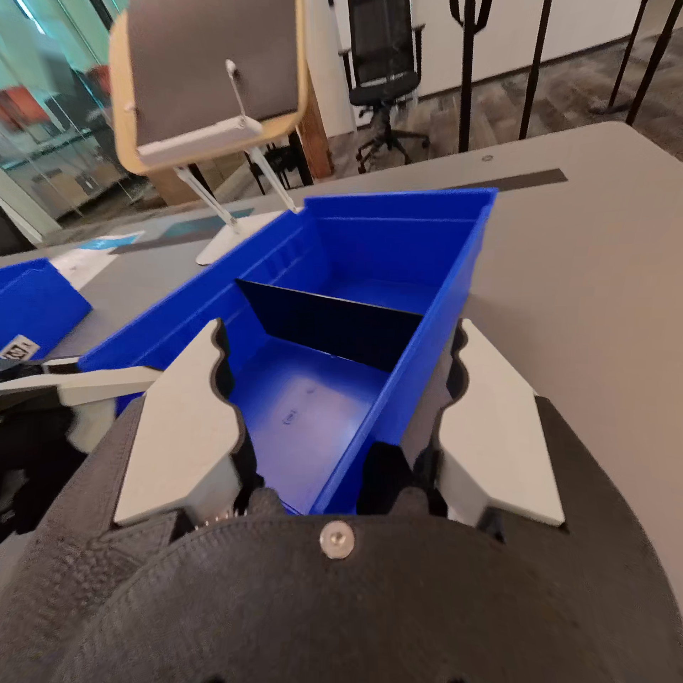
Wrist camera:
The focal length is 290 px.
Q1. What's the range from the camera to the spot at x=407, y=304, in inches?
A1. About 12.5 in

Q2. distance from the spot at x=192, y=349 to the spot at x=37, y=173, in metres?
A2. About 5.986 m

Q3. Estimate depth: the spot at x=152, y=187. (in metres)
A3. About 3.860 m

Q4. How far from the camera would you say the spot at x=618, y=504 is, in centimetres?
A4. About 5.9 cm

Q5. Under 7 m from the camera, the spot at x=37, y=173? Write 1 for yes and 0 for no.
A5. 1

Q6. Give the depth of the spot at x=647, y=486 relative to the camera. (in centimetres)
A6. About 17.0 cm

